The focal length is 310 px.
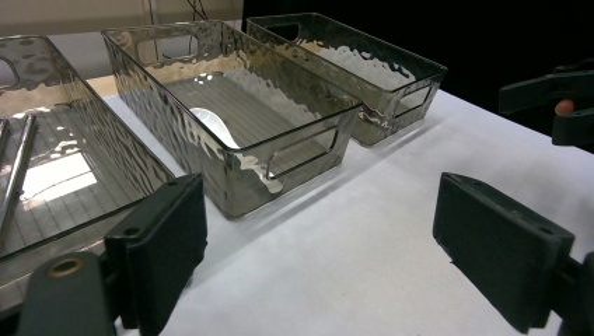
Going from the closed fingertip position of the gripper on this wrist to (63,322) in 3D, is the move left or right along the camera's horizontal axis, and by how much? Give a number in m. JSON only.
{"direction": "left", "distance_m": 0.045}

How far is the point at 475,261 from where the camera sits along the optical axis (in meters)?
0.08

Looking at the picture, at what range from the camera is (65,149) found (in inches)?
11.36

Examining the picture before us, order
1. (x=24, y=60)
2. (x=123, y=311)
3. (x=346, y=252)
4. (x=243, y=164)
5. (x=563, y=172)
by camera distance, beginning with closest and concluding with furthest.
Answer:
1. (x=123, y=311)
2. (x=243, y=164)
3. (x=346, y=252)
4. (x=24, y=60)
5. (x=563, y=172)

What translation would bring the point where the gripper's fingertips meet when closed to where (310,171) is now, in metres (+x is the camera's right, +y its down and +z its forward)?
(0.003, -0.004, 0.186)

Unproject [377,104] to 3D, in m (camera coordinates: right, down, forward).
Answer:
(0.089, -0.071, 0.338)

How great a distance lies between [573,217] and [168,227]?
1.394 feet

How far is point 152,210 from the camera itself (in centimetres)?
7.2

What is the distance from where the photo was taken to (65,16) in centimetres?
104.3

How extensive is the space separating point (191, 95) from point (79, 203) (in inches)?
7.97

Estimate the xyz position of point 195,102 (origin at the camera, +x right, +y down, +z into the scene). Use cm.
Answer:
(-13.0, -8.3, 38.7)

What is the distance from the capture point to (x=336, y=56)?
1.768 ft

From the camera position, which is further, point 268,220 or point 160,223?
point 268,220

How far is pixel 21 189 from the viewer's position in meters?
0.25

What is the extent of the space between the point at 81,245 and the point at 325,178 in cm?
21.8

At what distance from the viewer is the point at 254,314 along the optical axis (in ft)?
0.66

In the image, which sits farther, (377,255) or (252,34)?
(252,34)

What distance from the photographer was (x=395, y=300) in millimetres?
225

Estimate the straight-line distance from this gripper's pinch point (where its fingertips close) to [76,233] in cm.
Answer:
12.3

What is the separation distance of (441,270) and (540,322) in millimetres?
204

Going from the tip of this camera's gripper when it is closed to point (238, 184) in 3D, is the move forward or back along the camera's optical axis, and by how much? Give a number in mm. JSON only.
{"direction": "forward", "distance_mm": 118}

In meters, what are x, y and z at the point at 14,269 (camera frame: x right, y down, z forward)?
(-0.126, 0.045, 0.134)

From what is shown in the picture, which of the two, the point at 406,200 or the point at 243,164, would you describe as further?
the point at 406,200

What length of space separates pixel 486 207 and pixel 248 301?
0.18 meters

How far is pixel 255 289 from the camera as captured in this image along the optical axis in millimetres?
216

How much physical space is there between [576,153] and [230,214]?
51.6cm

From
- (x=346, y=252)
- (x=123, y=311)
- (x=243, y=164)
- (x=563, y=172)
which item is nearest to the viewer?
(x=123, y=311)
